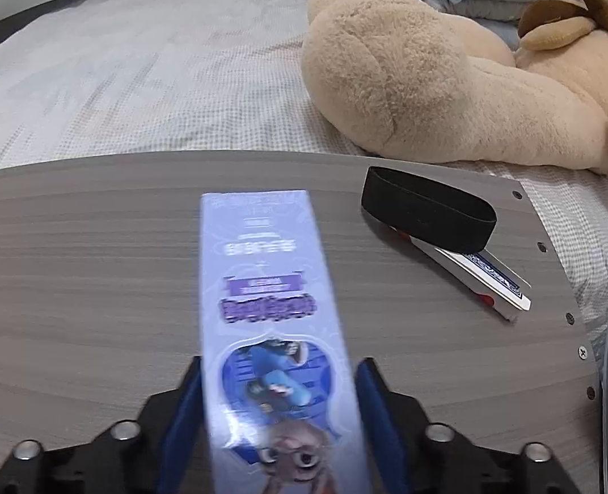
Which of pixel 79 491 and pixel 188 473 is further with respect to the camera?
pixel 188 473

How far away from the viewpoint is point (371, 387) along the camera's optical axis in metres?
0.096

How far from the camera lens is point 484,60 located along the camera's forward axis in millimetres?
361

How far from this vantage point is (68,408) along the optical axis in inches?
4.08

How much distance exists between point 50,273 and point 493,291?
21.3cm

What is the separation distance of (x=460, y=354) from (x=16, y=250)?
23.4 cm

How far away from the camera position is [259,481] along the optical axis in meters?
0.077

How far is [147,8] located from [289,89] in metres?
0.693

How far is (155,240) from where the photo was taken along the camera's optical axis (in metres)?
0.158

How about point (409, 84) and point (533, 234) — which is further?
point (409, 84)

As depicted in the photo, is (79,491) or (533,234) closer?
(79,491)

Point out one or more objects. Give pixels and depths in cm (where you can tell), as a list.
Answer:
- grey wood table [0,294]: 12.7 cm
- big teddy bear [484,66]: 34.3 cm
- long purple box [267,265]: 12.0 cm
- black elastic band [425,215]

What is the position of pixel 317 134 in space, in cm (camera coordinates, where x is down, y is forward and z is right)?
(-13.1, 39.2, 1.6)

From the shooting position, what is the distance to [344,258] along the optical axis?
0.163m

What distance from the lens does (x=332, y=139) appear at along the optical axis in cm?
39.8

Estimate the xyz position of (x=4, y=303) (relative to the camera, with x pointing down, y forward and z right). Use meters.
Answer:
(0.024, 0.125, -0.150)

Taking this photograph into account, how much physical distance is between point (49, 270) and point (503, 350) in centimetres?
22.7

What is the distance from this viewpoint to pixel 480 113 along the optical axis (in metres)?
0.327
